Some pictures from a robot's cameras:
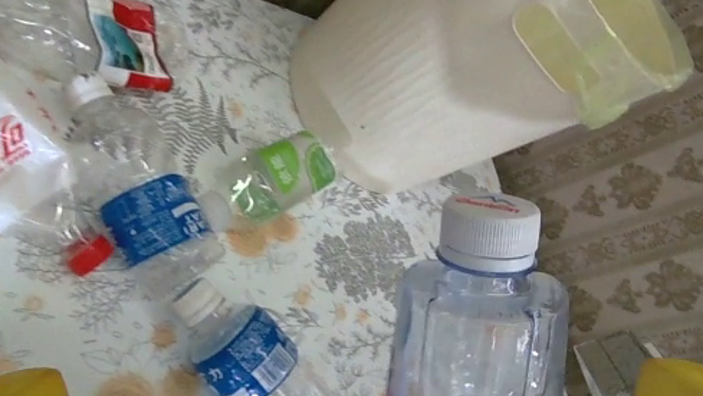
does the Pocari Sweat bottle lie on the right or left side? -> Left
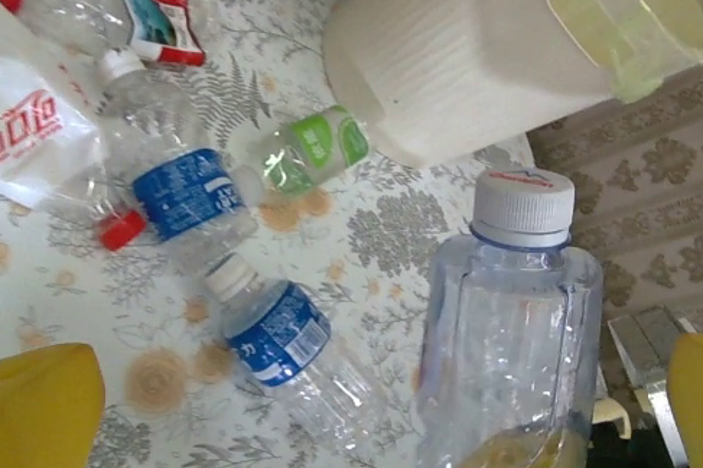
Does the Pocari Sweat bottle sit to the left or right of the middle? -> Left
